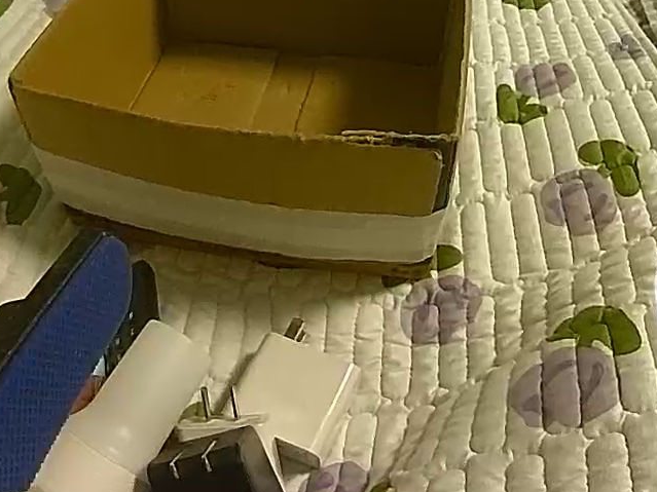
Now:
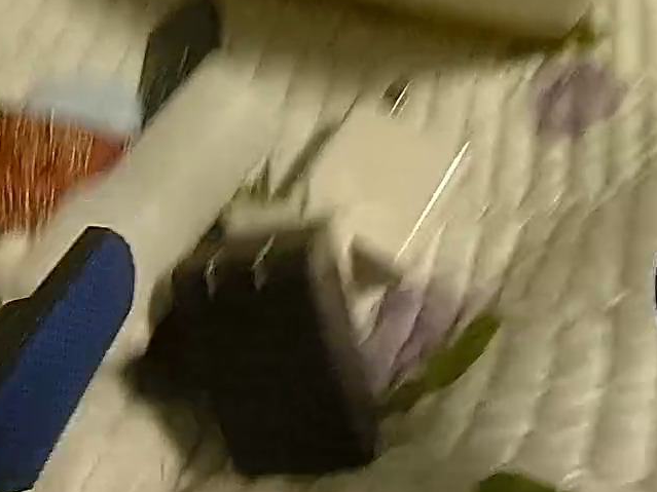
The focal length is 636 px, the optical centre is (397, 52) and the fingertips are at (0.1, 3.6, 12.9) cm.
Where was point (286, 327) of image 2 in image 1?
out of view
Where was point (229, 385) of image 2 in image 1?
out of view
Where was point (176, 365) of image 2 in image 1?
out of view
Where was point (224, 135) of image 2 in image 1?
[170, 370]
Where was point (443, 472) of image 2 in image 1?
out of view
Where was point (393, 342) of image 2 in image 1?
out of view
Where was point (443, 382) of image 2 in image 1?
out of view
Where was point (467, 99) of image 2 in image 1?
[354, 324]
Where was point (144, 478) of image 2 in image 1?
out of view
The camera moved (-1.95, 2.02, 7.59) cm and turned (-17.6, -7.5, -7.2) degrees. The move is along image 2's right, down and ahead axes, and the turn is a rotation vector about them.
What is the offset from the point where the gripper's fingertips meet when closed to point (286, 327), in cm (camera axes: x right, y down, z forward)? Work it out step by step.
Same point in image 1: out of view, so can't triangulate
Depth ≈ 13.8 cm
Right of the camera ≈ -2.6 cm
Down from the camera ≈ 6.5 cm
Offset = (right, down, depth) - fingertips = (-2.6, 6.5, 13.8) - (0.1, 3.6, 12.9) = (-2.7, 2.9, 0.9) cm
Between the fingers? no
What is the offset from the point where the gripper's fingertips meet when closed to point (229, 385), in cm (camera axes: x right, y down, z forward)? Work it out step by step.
Same point in image 1: out of view, so can't triangulate
Depth ≈ 13.9 cm
Right of the camera ≈ -4.2 cm
Down from the camera ≈ 8.3 cm
Offset = (right, down, depth) - fingertips = (-4.2, 8.3, 13.9) - (0.1, 3.6, 12.9) = (-4.3, 4.7, 1.0) cm
Between the fingers? no
